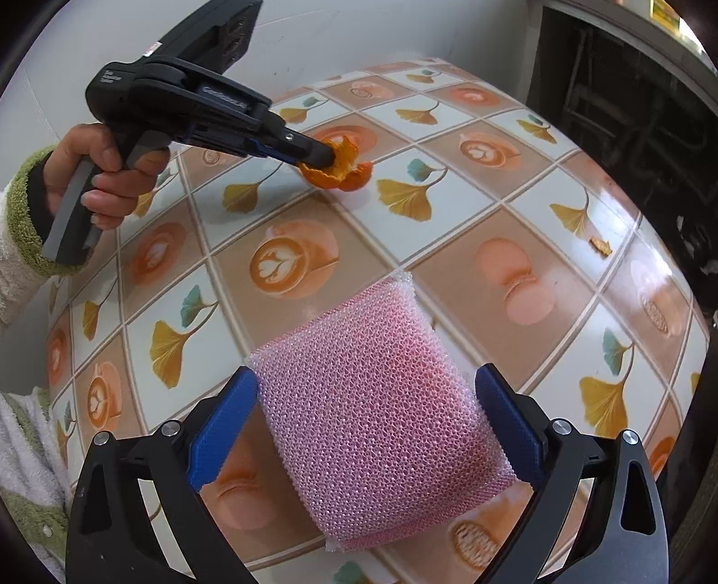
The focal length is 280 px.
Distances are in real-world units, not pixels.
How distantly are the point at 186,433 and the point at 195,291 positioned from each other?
0.145m

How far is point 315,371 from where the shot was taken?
0.109m

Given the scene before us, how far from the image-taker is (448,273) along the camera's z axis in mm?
166

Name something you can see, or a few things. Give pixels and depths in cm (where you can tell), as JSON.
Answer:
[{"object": "pink mesh sponge", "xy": [383, 423]}, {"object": "table", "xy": [450, 213], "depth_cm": 18.9}]

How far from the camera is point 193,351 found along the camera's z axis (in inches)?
6.35

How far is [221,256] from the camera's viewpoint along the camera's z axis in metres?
0.197

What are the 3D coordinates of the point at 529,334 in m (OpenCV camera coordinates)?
(0.100, 0.025, 0.140)

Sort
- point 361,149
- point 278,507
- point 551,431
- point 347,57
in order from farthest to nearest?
point 347,57, point 361,149, point 278,507, point 551,431

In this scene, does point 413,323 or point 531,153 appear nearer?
point 413,323

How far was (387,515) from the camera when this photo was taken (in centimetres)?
8.0

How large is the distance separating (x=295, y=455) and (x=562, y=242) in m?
0.217

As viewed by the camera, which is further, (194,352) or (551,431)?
(194,352)

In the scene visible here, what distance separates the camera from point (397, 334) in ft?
0.370

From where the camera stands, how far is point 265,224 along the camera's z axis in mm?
205

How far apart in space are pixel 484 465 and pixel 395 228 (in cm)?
15.4

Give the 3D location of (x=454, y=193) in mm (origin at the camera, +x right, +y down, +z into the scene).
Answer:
(74, -77, 199)

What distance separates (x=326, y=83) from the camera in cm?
34.7

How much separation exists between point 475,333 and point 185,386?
18.5 centimetres
